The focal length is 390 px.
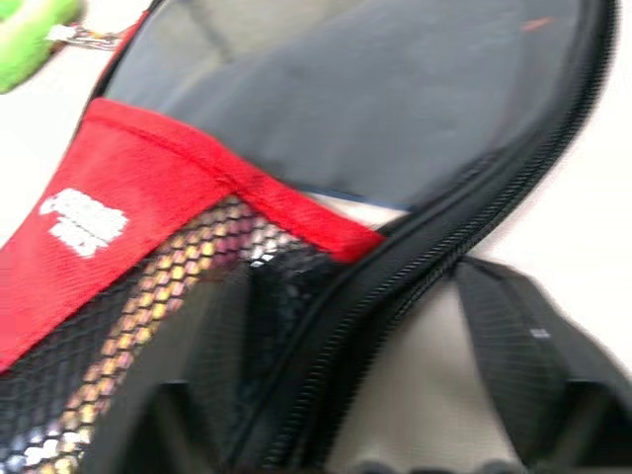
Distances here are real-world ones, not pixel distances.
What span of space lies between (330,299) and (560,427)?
50mm

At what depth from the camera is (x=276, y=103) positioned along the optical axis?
5.08 inches

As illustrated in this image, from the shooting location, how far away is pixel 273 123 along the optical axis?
0.125 m

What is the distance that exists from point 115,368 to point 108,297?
0.019m

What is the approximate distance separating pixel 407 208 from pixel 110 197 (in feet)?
0.294

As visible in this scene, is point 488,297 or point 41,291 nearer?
point 488,297

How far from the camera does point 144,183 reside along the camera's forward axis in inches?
4.66

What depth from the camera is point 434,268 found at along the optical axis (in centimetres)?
9.9

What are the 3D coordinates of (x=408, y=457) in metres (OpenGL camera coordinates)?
(0.023, -0.052, -0.091)

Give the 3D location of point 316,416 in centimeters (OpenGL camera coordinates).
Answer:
(0.1, -4.2, -9.0)

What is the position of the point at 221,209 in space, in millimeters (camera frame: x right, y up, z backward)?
(-26, 8, -112)

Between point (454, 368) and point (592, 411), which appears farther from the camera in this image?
point (454, 368)

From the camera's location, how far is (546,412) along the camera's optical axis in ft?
0.215

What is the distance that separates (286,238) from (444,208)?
0.042m

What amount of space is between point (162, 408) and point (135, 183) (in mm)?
79

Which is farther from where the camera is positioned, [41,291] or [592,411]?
[41,291]

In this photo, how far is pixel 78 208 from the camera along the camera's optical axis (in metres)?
0.121

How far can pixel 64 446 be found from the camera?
3.52 inches

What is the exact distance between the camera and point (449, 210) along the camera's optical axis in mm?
100

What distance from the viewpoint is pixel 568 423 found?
0.210ft

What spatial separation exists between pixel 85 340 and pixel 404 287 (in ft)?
0.276
